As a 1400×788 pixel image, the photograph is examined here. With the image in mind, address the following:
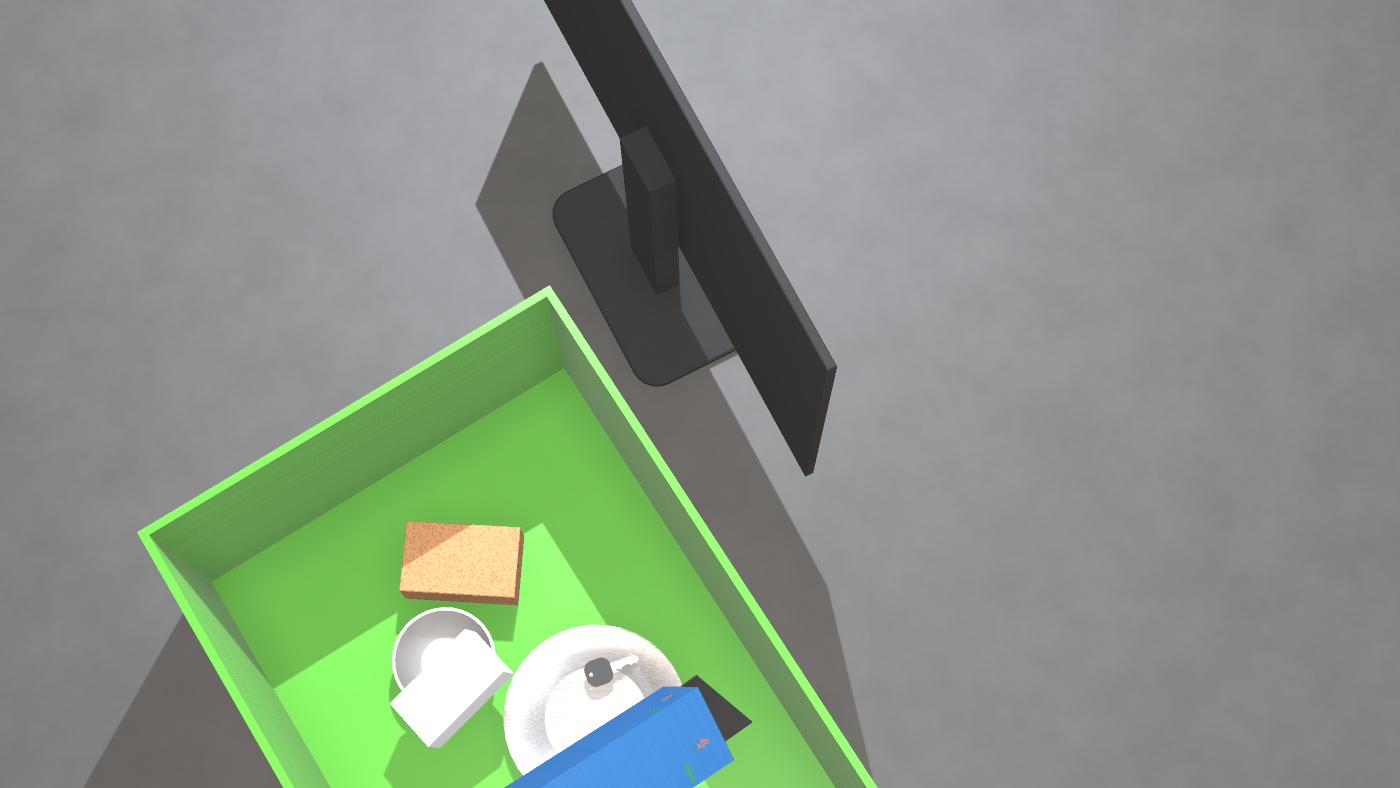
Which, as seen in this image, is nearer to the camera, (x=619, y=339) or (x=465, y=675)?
(x=465, y=675)

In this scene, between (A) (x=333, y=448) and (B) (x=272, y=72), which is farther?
(B) (x=272, y=72)

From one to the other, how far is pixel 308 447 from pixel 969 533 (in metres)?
0.619

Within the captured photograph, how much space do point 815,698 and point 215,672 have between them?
0.586m

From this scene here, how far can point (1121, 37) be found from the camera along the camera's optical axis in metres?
2.004

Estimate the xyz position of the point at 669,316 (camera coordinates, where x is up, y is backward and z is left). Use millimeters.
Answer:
(75, -1915, 29)

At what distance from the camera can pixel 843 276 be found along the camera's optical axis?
76.21 inches

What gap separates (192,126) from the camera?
6.496ft

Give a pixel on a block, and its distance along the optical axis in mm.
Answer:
[451, 689], 1752 mm

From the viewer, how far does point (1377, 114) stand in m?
1.981

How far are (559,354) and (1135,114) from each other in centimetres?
62.7

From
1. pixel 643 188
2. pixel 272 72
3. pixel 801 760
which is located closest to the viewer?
pixel 643 188

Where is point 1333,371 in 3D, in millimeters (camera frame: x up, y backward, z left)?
(22, -1909, -608)

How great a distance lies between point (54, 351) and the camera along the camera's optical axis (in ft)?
6.289

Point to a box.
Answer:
(462, 563)

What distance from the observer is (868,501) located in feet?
6.152

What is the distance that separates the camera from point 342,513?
1870mm

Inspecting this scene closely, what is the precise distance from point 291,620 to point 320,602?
0.031 meters

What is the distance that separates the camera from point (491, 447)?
6.191 ft
